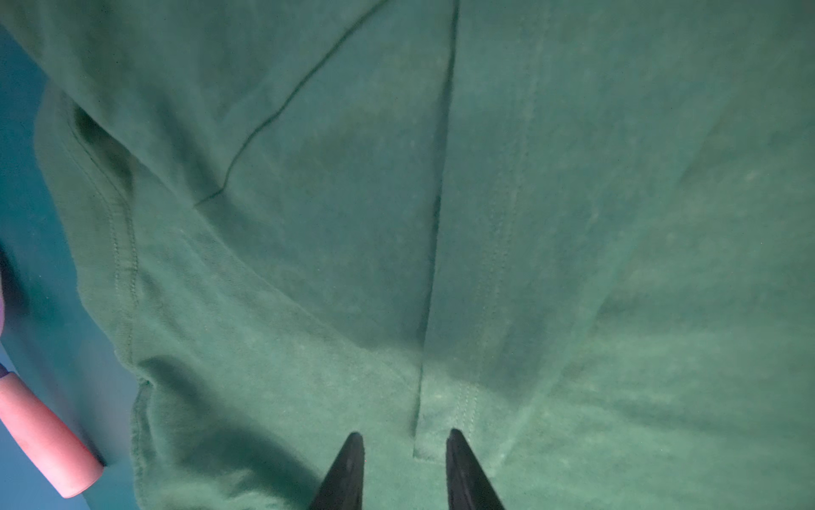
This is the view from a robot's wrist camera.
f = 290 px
The green cloth located at (411,218): lateral and vertical shift needed to align the TCP, in cm? Answer: right 0.5 cm and up 5.6 cm
So how far away from us is the green cloth located at (411,218) in this picture, in cm? Answer: 10.7 cm
